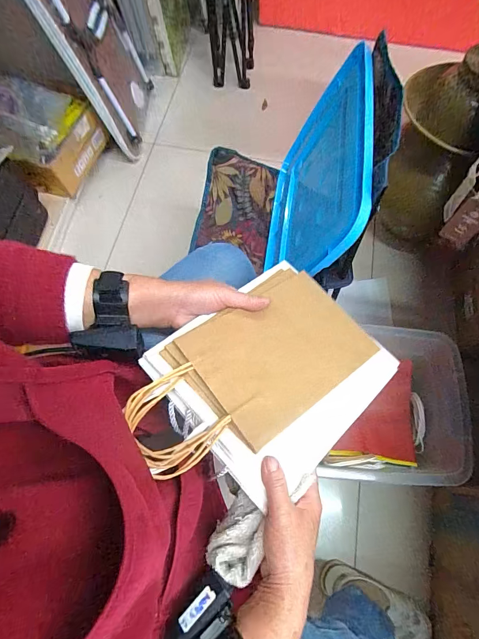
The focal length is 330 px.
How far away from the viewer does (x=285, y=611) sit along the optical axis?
10.29 inches

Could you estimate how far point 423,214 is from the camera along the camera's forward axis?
94.1cm

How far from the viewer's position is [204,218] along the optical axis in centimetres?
79.2

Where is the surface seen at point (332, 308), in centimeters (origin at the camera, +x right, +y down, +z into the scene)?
(12.3, -1.1, 42.9)

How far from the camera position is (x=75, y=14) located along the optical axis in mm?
1097

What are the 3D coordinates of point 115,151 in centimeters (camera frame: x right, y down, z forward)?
(-41.9, -57.2, 126.3)

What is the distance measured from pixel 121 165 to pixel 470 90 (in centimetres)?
106.1

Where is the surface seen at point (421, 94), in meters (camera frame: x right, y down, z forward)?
(0.436, -0.527, 0.800)

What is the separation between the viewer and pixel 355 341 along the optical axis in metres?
0.410

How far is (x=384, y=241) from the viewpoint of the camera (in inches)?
41.70

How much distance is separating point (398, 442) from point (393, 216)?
26.00 inches

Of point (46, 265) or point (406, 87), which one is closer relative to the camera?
point (46, 265)

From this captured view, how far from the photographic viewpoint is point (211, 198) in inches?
31.25

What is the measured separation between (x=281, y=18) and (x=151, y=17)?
605mm

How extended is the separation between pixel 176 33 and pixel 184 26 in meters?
0.059

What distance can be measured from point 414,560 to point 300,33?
207.1cm

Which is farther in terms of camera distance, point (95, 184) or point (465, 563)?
point (95, 184)

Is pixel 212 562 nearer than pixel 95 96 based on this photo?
Yes

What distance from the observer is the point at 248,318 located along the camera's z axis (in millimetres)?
412

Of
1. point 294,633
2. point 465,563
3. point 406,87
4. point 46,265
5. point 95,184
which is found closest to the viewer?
point 294,633

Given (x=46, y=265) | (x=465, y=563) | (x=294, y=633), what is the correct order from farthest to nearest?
(x=465, y=563)
(x=46, y=265)
(x=294, y=633)

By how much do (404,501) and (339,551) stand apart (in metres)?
0.197

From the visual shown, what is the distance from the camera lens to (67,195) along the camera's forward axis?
1.131 m
